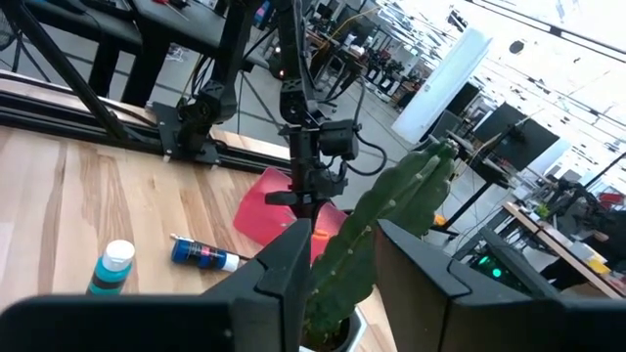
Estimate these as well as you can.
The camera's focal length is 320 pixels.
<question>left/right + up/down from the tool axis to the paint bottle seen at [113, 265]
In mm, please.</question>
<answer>223 to the left, then 151 down</answer>
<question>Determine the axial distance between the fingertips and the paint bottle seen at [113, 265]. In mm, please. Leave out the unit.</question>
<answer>186</answer>
